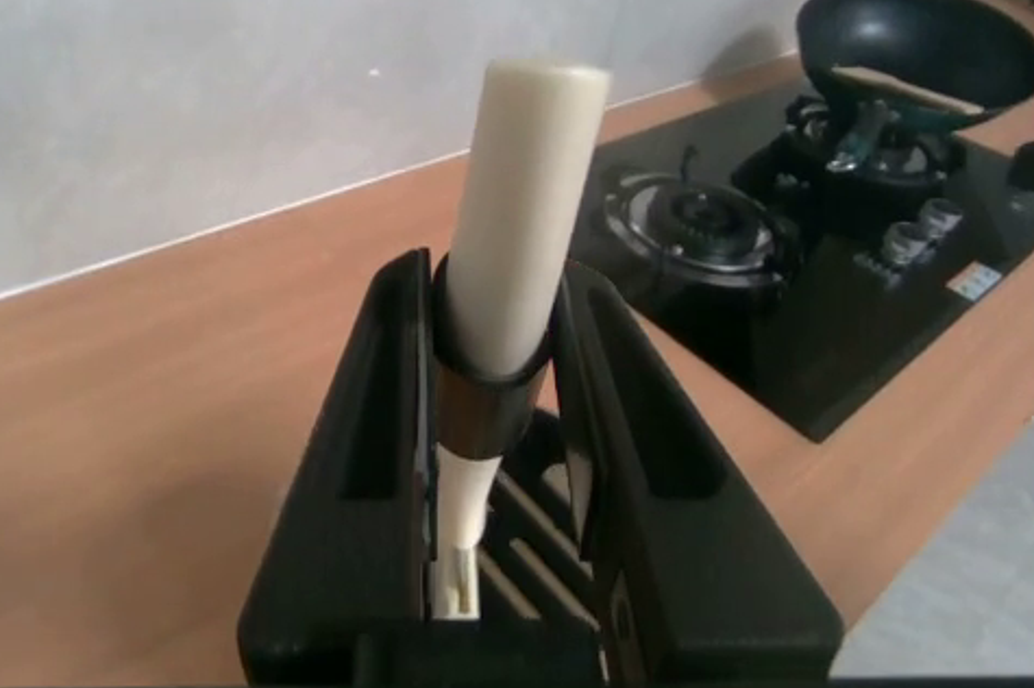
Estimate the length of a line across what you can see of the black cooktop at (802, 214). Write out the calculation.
Physical size ≈ 36.1 cm
Opposite edges: (678, 122), (948, 323)
Size in the image = √((948 - 678)² + (323 - 122)²) = 337 px
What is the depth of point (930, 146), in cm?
78.3
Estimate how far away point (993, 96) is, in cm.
80.8
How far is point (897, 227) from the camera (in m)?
0.684
